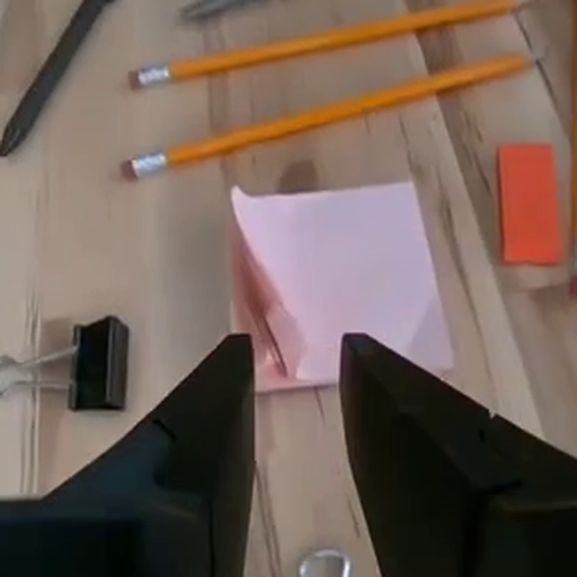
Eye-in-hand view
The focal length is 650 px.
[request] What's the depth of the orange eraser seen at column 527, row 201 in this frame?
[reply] Roughly 24.5 cm.
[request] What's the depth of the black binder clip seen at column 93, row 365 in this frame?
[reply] Roughly 24.1 cm.
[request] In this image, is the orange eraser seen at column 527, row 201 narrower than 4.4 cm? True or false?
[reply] True.
